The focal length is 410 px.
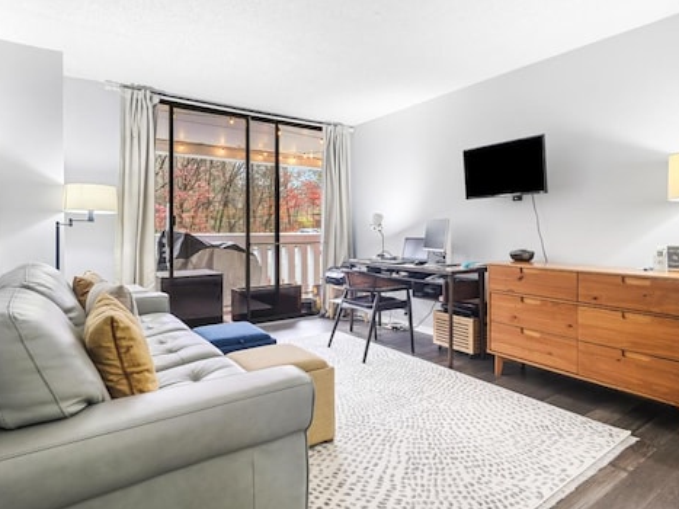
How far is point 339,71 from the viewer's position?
3430 mm

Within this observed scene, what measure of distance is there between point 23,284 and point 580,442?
261cm

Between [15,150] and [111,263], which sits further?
[111,263]

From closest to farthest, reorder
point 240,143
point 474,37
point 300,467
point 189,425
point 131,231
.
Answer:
1. point 189,425
2. point 300,467
3. point 474,37
4. point 131,231
5. point 240,143

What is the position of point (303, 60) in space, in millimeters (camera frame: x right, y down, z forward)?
(-287, -1538, 3183)

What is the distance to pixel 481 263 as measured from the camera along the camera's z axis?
3634 mm

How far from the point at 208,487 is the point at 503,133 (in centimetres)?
342

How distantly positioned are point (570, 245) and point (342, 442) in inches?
89.2

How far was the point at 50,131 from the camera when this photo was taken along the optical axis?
10.4 ft

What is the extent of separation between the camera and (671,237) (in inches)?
103

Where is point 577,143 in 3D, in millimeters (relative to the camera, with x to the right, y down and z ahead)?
(1792, -840, 3048)

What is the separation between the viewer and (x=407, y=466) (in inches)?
75.1

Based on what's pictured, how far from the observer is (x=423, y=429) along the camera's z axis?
2.24 meters

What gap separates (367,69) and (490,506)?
10.2ft

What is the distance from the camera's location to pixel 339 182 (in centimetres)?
517

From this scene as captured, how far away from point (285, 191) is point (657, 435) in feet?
13.0

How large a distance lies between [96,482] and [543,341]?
2636 mm

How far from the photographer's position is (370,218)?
16.7ft

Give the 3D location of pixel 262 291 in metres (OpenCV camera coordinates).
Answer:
(-0.90, 0.42, 4.81)

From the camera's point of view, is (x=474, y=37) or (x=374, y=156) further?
(x=374, y=156)

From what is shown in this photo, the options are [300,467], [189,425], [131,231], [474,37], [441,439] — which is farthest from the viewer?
[131,231]

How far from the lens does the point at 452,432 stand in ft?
7.25

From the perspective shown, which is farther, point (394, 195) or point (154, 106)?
point (394, 195)
